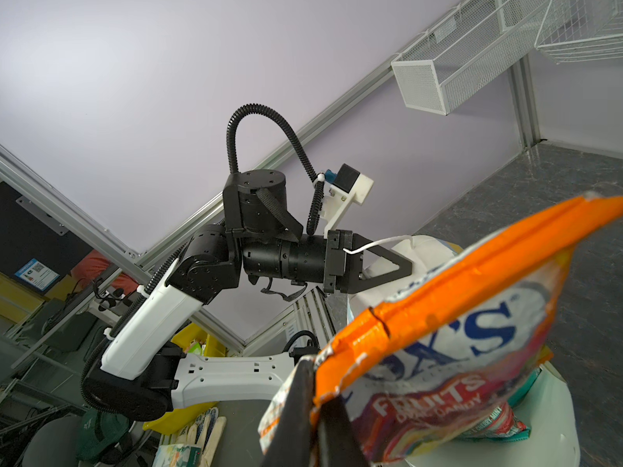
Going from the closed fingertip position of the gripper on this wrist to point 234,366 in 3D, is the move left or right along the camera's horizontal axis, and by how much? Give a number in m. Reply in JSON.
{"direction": "left", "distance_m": 0.129}

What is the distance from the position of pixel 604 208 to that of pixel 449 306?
4.4 cm

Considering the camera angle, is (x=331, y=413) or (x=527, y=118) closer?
(x=331, y=413)

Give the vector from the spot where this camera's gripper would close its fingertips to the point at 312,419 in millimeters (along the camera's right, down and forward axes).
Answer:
(0, -5, -29)

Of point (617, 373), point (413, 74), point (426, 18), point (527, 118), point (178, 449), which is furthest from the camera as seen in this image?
point (527, 118)

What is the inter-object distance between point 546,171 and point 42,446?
6.259 feet

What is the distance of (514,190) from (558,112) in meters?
0.203

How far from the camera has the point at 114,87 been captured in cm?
49.5

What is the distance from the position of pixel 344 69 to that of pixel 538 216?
0.591 metres

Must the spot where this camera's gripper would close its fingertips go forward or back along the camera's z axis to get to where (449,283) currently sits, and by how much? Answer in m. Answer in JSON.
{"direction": "back", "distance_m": 0.029}

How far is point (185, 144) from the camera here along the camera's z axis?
22.06 inches

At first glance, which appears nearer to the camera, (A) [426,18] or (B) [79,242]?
(A) [426,18]

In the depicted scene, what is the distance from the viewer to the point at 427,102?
0.520 meters

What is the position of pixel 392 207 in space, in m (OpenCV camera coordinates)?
(0.226, -0.069, 0.728)

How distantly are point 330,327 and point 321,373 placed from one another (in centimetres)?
63.4

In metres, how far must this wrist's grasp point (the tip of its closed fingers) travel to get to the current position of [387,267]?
0.242

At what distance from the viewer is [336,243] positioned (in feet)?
0.933

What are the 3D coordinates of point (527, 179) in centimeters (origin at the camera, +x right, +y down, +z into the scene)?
(52.4, -12.2, 63.4)

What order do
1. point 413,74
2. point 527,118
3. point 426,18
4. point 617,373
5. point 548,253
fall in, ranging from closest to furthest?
point 548,253 → point 617,373 → point 413,74 → point 426,18 → point 527,118

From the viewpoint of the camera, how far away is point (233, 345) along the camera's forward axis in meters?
0.796

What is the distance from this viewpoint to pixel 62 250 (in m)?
0.667

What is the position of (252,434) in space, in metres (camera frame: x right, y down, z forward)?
(-0.132, 0.423, 0.602)

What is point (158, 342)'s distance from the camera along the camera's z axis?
35.2cm

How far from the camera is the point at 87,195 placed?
1.859ft

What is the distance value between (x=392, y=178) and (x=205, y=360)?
573 mm

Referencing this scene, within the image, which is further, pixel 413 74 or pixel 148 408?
pixel 413 74

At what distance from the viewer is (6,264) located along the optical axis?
601 millimetres
